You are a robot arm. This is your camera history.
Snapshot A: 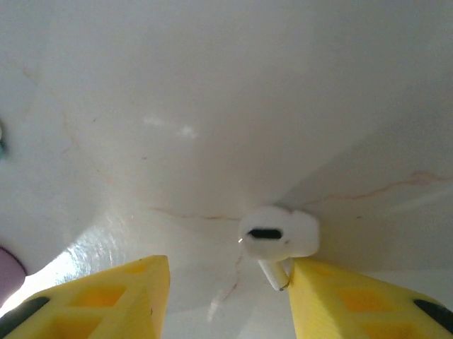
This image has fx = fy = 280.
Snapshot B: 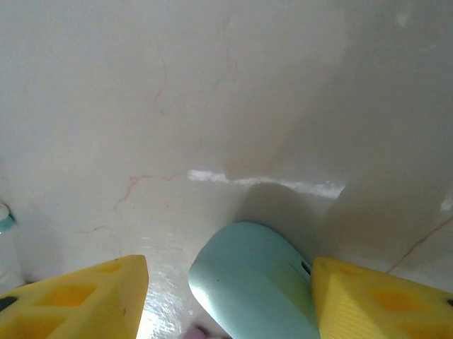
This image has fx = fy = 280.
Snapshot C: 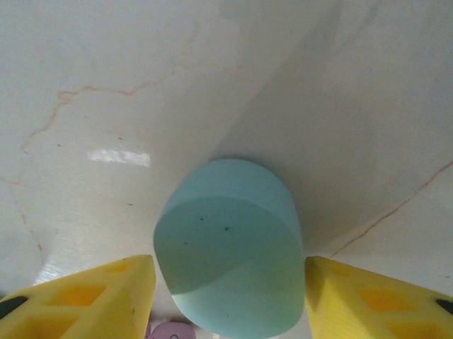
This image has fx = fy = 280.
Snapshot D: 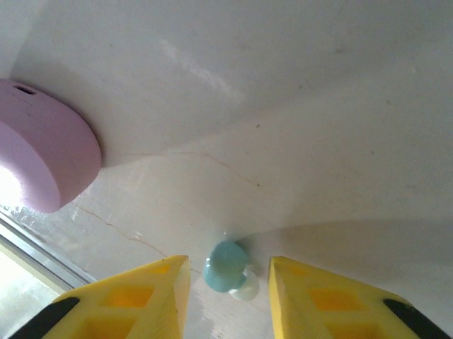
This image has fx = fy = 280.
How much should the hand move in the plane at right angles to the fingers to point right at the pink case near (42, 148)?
left: 58 mm, up: 40 mm
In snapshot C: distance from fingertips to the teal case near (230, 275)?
17 mm
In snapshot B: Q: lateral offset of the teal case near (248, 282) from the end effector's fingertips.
right: 6 mm
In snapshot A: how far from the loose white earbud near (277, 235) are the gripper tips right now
24 mm
